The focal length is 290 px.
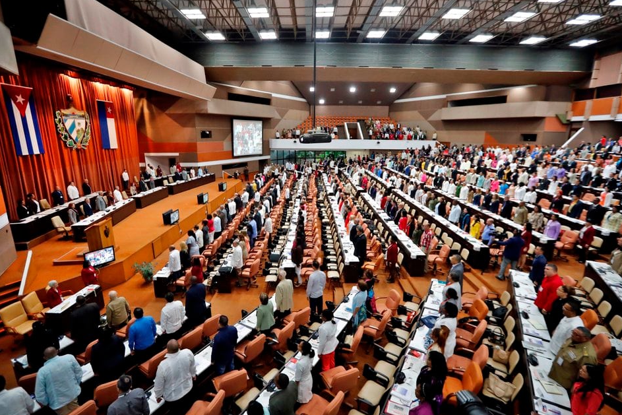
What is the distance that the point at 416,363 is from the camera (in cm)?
454

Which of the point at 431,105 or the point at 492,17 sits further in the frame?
the point at 431,105

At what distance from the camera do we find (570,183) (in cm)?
1206

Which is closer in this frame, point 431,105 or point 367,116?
point 431,105

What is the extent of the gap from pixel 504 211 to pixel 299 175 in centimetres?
2023

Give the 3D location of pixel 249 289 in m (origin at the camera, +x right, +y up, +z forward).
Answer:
(-1.79, -2.40, 8.70)

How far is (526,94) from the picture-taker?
23.3 metres

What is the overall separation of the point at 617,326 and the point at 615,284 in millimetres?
1370

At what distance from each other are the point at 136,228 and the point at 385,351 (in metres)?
11.0

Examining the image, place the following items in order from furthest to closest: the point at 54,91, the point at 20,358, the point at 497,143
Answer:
1. the point at 497,143
2. the point at 54,91
3. the point at 20,358

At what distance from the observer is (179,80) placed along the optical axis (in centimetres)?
1612

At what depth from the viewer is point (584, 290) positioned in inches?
261

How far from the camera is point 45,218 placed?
10.8 metres

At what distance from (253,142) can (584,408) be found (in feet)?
90.0

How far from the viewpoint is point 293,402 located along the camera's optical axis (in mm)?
3624

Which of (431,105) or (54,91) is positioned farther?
(431,105)

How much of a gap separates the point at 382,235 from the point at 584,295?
5944 millimetres

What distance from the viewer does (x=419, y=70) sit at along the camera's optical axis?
18.0 m

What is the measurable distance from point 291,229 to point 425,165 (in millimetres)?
14554

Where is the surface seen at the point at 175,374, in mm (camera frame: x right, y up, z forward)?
(-1845, -2277, 4078)

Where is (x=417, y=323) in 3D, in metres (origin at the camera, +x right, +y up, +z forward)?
(1.99, -2.15, 5.46)

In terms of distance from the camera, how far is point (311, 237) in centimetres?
1147

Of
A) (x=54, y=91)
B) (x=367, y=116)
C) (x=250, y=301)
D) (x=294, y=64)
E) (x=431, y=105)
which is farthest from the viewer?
(x=367, y=116)
